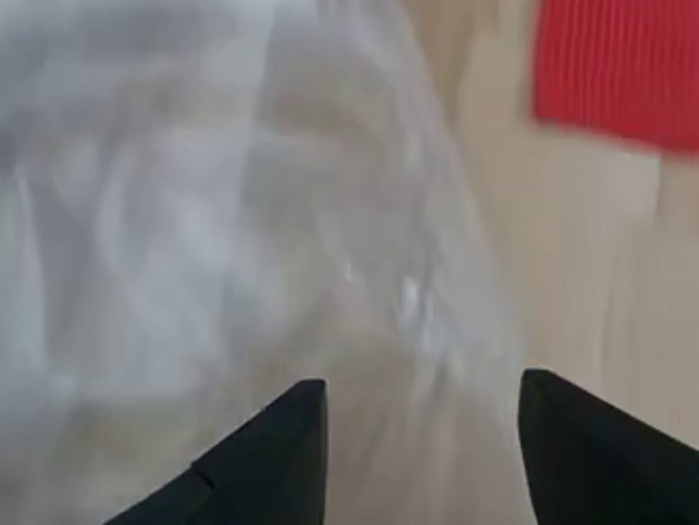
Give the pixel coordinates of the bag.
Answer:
(56,219)

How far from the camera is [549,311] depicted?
160 millimetres

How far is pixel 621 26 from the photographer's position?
18.4 cm

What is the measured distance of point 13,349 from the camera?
0.129 metres

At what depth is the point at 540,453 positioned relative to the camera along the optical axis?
93 millimetres

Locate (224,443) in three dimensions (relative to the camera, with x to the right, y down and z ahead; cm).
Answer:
(-1.4, 2.0, 7.7)

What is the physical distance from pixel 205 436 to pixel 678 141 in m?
0.140

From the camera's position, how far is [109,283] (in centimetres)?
13.6

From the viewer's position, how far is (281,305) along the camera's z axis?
0.471 ft

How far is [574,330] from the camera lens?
16.0cm

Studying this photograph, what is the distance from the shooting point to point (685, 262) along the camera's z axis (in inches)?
6.79

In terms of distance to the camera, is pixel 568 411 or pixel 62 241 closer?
pixel 568 411

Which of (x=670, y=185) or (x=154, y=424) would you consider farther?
(x=670, y=185)

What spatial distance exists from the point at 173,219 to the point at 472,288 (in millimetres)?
67

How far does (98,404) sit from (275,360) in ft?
0.115

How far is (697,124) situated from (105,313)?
0.156 m

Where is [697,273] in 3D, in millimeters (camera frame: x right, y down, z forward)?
(88, 3, 173)

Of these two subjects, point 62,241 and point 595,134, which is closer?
point 62,241

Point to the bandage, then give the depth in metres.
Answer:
[625,18], 0.185 metres
